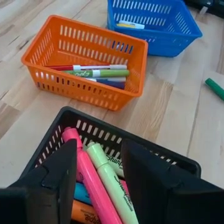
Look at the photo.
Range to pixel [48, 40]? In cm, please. About 30.0 centimetres
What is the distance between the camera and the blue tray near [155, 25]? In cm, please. About 43.7 centimetres
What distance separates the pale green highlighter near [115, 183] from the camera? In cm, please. About 19.8 centimetres
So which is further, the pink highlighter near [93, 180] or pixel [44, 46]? Pixel [44, 46]
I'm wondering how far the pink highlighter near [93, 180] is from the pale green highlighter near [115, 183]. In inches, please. About 0.8 inches
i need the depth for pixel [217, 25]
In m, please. About 0.508 metres
